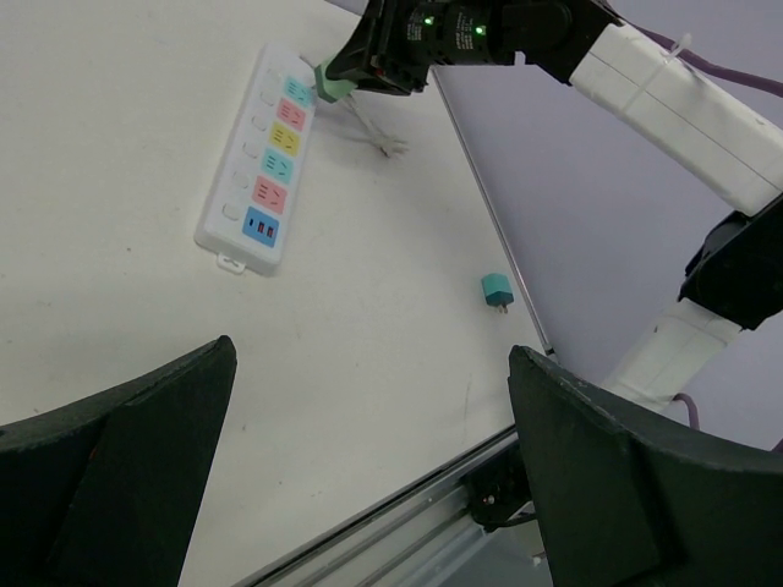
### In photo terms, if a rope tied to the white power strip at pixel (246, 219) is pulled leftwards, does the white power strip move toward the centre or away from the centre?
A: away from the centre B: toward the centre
A: away from the centre

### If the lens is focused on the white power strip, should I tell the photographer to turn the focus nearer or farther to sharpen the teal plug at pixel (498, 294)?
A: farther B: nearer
A: farther

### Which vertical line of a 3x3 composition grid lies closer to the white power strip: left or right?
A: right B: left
B: left

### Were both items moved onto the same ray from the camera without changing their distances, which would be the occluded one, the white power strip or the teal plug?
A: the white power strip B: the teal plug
B: the teal plug

